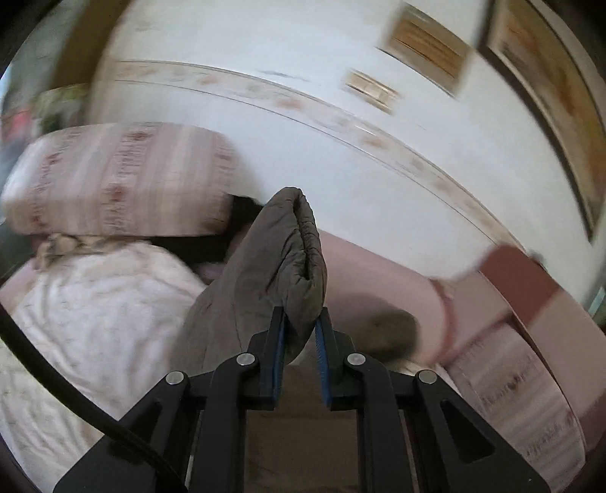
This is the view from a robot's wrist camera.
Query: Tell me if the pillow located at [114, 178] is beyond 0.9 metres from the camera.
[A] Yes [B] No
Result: [B] No
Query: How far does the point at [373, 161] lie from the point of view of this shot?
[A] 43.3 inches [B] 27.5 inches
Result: [B] 27.5 inches
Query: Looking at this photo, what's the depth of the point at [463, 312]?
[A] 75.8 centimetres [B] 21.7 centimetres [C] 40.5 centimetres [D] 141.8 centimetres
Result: [A] 75.8 centimetres
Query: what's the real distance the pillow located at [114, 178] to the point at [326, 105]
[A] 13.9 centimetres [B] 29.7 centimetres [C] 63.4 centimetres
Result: [C] 63.4 centimetres
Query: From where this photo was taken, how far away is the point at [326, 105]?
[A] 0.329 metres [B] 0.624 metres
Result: [B] 0.624 metres
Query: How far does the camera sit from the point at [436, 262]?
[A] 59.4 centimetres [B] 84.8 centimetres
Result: [B] 84.8 centimetres
